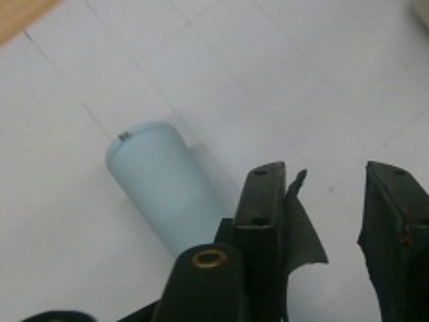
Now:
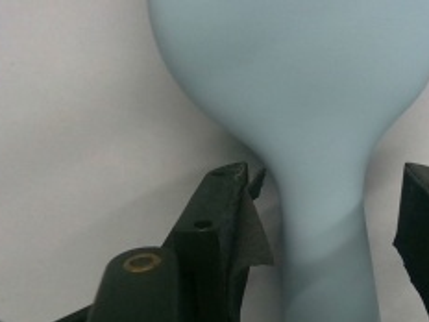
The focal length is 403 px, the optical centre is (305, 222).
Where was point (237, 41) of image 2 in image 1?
out of view
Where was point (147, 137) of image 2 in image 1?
out of view
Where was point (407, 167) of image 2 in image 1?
on the gripper
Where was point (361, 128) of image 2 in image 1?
out of view
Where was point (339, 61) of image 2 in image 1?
out of view
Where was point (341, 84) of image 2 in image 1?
out of view
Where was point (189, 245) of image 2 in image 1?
on the gripper
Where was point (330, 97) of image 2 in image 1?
out of view
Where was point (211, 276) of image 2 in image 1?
on the gripper
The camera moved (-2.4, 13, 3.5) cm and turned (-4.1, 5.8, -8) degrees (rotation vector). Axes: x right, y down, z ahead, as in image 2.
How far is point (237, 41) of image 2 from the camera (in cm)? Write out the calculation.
Match in image 1: out of view, so can't triangulate
Depth by eye ~ 8.4 cm
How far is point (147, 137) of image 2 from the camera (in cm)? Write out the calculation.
Match in image 1: out of view, so can't triangulate
Depth by eye ~ 12.2 cm
